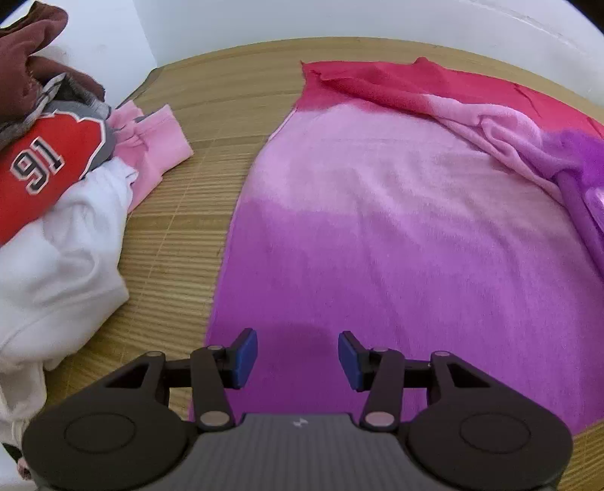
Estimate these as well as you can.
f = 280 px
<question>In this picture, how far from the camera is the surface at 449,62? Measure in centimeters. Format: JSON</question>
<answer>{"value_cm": 40.0}</answer>
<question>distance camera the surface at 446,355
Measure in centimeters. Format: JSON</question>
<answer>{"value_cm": 9.0}</answer>
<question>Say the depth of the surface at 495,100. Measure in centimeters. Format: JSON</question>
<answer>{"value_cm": 31.4}</answer>
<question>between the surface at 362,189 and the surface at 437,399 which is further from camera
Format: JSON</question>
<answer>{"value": "surface at 362,189"}</answer>
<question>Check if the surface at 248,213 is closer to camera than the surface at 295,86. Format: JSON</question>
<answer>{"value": true}</answer>
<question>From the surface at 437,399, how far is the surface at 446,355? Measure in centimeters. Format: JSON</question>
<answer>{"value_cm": 2.6}</answer>
